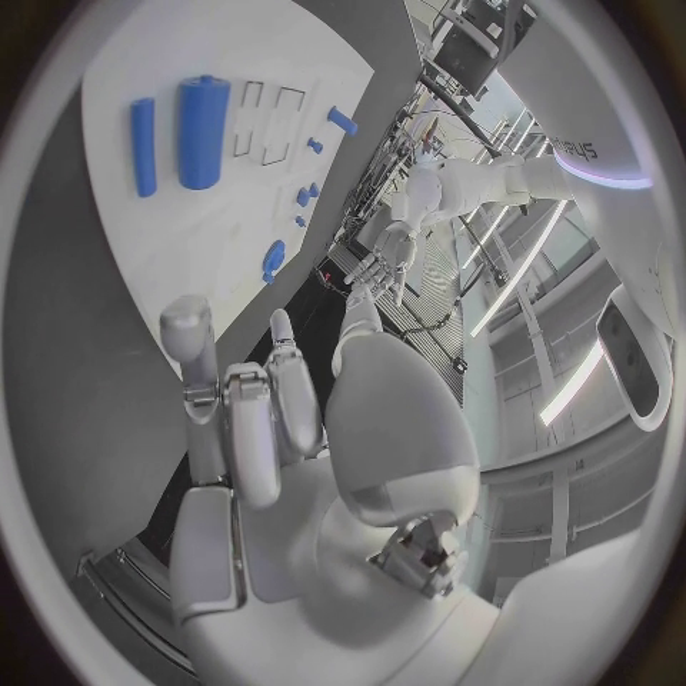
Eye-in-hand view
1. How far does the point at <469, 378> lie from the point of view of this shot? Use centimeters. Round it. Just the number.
204
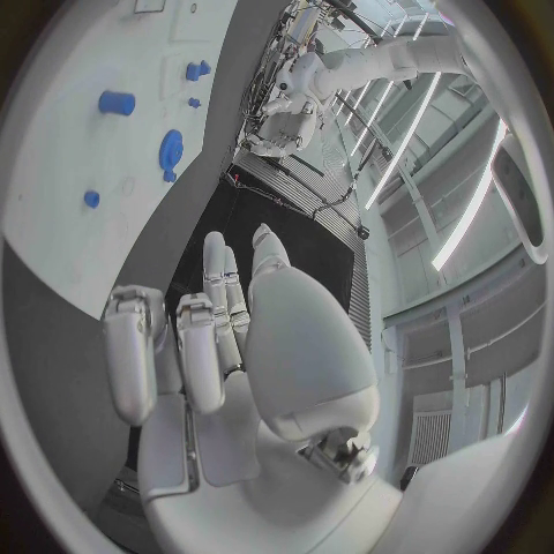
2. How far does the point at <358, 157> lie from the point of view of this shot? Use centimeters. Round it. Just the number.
293
